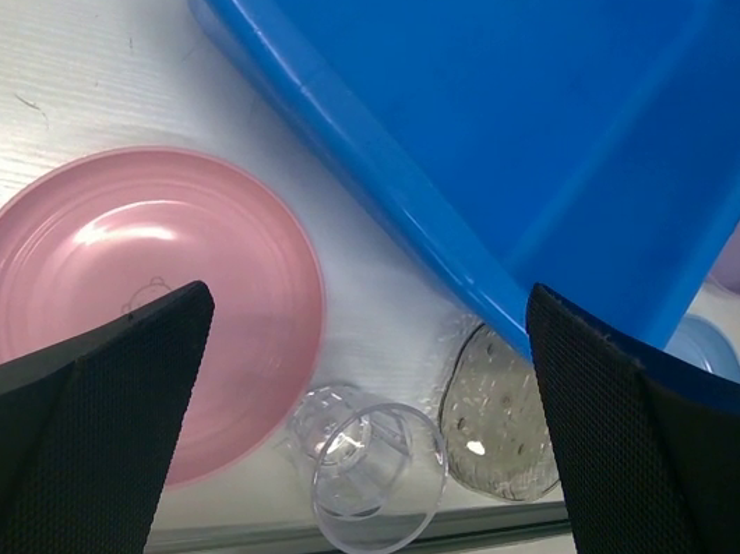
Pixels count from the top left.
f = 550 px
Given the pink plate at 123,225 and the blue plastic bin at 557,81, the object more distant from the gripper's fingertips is the blue plastic bin.
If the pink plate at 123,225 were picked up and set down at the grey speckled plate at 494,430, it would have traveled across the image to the right.
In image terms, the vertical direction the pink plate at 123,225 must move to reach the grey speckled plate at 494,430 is down.
